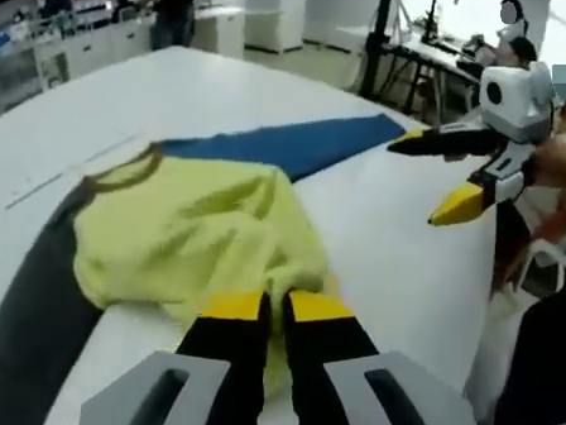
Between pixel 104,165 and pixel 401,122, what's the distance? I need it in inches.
Roughly 22.2 in.
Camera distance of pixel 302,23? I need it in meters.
3.664 m, roughly.
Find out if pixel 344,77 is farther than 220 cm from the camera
Yes
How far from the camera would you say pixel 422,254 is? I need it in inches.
Roughly 10.8 in from the viewpoint.
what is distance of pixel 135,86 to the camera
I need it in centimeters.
Its depth is about 56.1 cm.
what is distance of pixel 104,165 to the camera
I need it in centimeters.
The camera is 33.7 cm from pixel 104,165.
